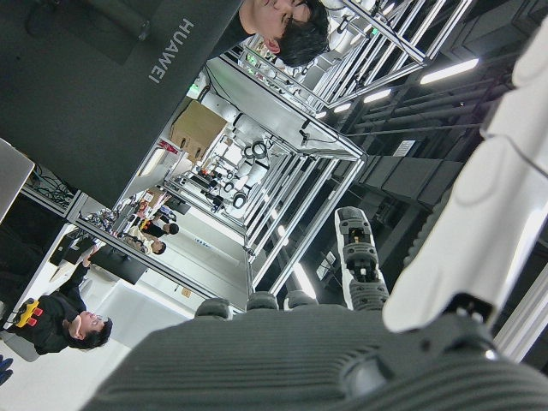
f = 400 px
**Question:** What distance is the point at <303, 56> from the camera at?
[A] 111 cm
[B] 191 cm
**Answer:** A

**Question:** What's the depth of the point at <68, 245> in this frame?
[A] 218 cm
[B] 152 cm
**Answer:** A

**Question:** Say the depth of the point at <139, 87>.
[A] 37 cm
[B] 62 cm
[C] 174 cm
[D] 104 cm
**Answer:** B

